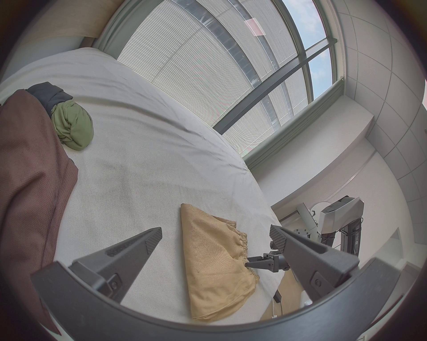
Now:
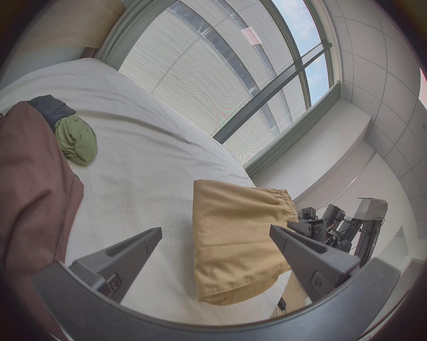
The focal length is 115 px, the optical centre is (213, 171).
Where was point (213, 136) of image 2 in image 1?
[213, 127]
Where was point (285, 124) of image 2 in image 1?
[286, 118]
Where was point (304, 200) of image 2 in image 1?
[301, 195]
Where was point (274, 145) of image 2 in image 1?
[274, 138]
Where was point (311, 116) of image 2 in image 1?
[312, 110]
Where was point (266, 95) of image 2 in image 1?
[267, 87]
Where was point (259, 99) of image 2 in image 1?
[260, 90]
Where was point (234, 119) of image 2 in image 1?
[234, 111]
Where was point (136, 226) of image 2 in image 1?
[131, 211]
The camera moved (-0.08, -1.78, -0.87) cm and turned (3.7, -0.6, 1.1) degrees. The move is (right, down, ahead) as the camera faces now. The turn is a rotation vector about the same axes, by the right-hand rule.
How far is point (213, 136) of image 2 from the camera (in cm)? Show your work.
In image 1: (213, 127)
Lens distortion: small
With the camera's turn undone = (213, 127) rotated by (-3.7, 0.6, -1.1) degrees = (213, 135)
Shift in y = 135 - 136 = -1 px, too small to triangulate
Depth ≈ 151.3 cm
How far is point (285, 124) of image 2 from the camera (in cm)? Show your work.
In image 1: (286, 118)
Lens distortion: too large to triangulate
Depth ≈ 165.4 cm
